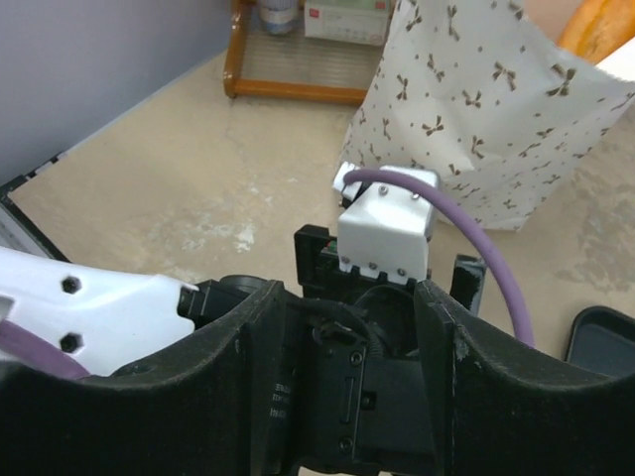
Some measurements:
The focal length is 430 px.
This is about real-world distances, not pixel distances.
What distance separates point (519, 379) from point (595, 184)? Reply in plain English. I get 59.0 cm.
which one is more distant point (621, 319) or point (430, 187)
Reply in plain English. It's point (621, 319).
From where the camera is, is point (271, 209) the more distant one compared to point (519, 379)? Return a boolean. true
Where along the depth axis is point (548, 308), counting from the camera? Reply in plain English. 46.6 cm, roughly.
